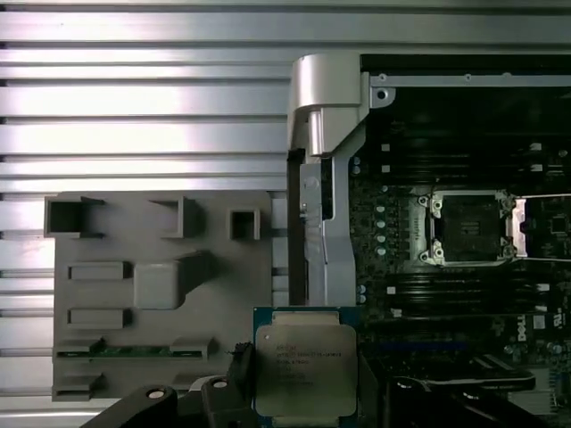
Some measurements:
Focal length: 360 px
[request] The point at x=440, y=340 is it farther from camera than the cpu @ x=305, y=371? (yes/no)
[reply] Yes
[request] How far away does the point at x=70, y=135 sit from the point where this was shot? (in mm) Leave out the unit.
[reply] 366
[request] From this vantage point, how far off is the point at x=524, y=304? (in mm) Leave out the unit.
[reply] 339
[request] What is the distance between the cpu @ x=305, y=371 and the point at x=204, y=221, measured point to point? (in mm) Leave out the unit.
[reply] 239
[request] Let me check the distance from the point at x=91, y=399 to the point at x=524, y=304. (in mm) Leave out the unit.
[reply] 439
